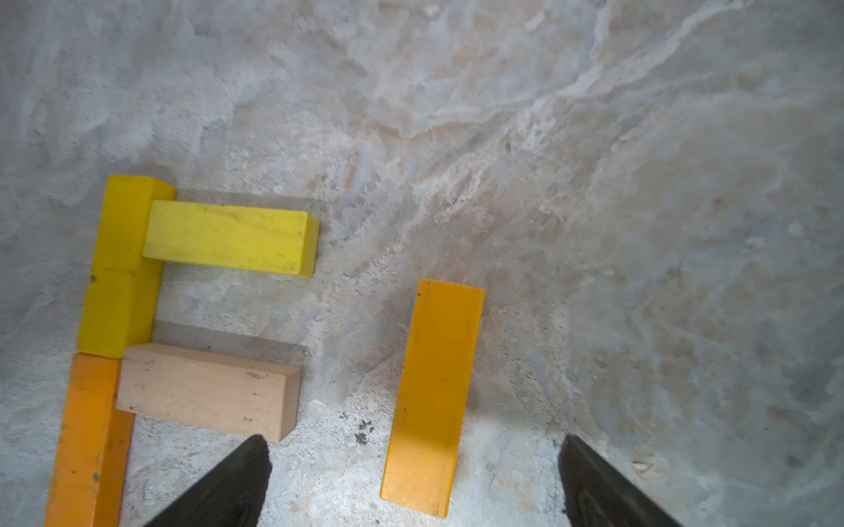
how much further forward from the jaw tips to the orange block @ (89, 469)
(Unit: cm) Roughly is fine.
That'd be 3 cm.
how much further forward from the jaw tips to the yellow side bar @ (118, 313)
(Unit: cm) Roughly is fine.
That'd be 7 cm.
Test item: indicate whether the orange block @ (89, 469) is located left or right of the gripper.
Easy: left.
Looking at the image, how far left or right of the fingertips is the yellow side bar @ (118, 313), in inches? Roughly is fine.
That's 6 in to the left.
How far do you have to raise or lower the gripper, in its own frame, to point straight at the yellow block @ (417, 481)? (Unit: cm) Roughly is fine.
You'd move 4 cm down.
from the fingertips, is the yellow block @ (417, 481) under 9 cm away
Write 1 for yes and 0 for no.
1
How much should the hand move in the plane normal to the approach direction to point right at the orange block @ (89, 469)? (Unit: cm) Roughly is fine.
The gripper should go 17 cm to the left and 6 cm down.
